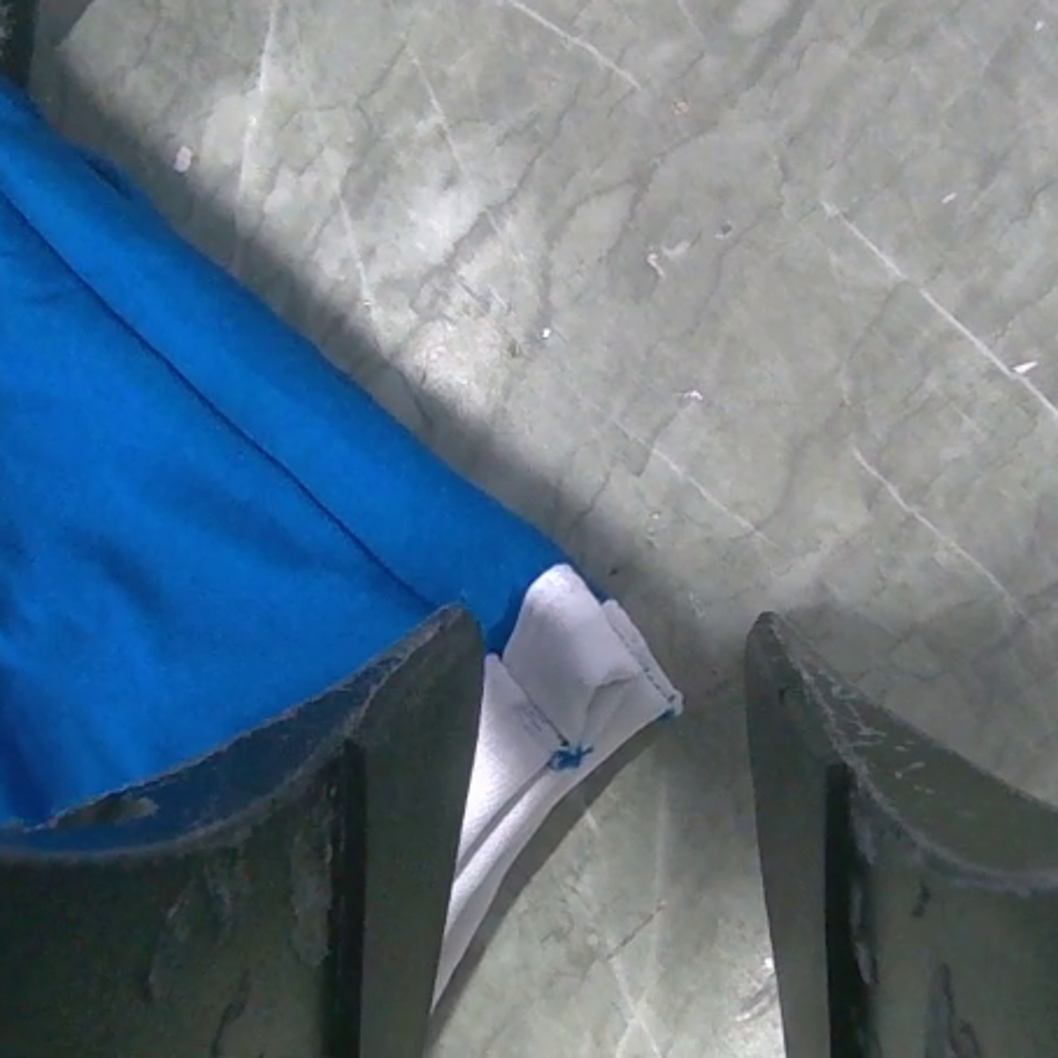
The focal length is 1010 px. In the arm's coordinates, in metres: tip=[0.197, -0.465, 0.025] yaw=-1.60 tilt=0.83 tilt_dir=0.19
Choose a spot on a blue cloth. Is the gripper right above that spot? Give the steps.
Blue cloth: pixel (61, 524)
Going straight down, the gripper lands at: (609, 624)
Gap right in the image ≈ -0.101 m
Gap up in the image ≈ 0.012 m
Image right, in the arm's axes = (cos(yaw), sin(yaw)) = (cos(-1.60), sin(-1.60)) = (-0.029, -1.000)
Image up, in the arm's axes = (-sin(yaw), cos(yaw)) = (1.000, -0.029)
Move = gap right * image right + gap up * image up = -0.101 * (-0.029, -1.000) + 0.012 * (1.000, -0.029) = (0.015, 0.101) m
New position = tip + move = (0.197, -0.465) + (0.015, 0.101) = (0.212, -0.364) m
Length of the move = sqrt(0.015^2 + 0.101^2) = 0.102 m
Lined up (within 0.02 m)? 0.102 >= 0.02, so no
